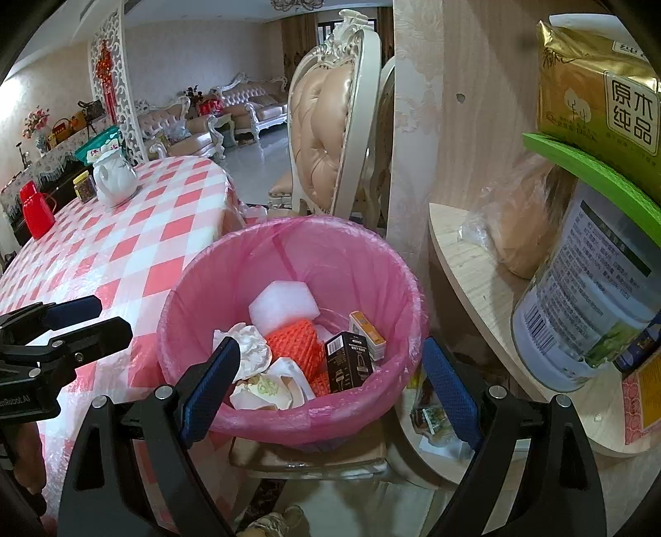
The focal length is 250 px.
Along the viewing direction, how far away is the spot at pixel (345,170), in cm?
40.4 centimeters.

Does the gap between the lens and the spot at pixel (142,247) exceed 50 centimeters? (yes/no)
No.

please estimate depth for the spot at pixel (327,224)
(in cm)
28.6 centimeters.

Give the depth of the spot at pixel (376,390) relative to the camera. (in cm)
14.0 centimeters.

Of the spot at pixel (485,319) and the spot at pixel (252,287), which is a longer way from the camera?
The spot at pixel (252,287).

